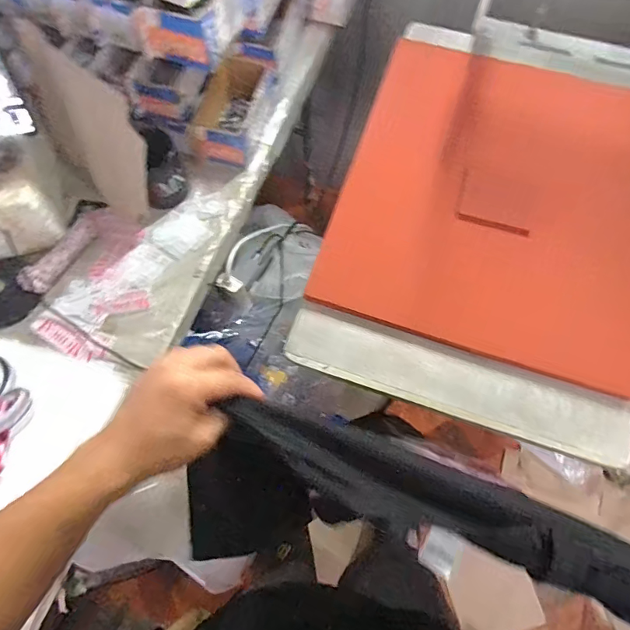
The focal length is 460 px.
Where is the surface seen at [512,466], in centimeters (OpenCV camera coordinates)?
(57.7, 44.1, 133.1)

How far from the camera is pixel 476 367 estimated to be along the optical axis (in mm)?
525

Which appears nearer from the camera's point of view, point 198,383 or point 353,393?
point 198,383

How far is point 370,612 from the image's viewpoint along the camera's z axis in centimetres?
56.1

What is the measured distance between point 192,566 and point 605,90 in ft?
4.304

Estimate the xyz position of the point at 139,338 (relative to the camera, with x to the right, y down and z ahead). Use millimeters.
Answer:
(-258, 35, 671)

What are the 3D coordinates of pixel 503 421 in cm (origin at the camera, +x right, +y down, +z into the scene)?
(21.3, 12.0, 51.7)

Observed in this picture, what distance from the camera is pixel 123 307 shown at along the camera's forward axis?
2.289ft

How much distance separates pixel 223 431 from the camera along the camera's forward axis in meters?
0.377

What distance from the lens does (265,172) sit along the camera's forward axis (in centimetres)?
80.6

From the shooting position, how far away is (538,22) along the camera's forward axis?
34.04 inches

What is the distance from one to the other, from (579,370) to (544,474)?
2.981 ft

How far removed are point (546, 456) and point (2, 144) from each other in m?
1.421

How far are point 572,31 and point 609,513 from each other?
1.208 m

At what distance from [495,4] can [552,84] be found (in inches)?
13.71

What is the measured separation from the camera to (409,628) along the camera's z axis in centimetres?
54.1

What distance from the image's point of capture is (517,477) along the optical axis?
4.350ft

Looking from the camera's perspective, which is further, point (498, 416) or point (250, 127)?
point (250, 127)

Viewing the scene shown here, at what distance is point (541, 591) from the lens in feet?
3.990

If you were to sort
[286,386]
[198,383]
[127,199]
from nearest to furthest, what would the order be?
1. [198,383]
2. [127,199]
3. [286,386]

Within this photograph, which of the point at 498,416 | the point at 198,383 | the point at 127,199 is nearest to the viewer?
the point at 198,383

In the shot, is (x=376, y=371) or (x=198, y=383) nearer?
(x=198, y=383)

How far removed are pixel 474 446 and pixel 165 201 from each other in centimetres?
109.8
